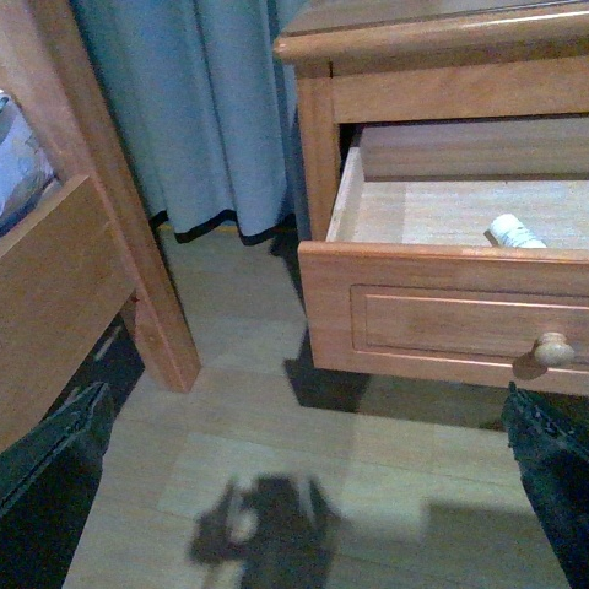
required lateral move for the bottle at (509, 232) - right
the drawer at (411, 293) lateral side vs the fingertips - right
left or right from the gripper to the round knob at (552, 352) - right
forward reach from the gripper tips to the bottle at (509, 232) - 34 centimetres
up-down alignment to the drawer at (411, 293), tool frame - down 11 centimetres
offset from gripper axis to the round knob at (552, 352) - right 20 centimetres / down 13 centimetres
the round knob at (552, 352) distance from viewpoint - 34 centimetres
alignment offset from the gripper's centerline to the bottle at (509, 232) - right 22 centimetres / down 10 centimetres
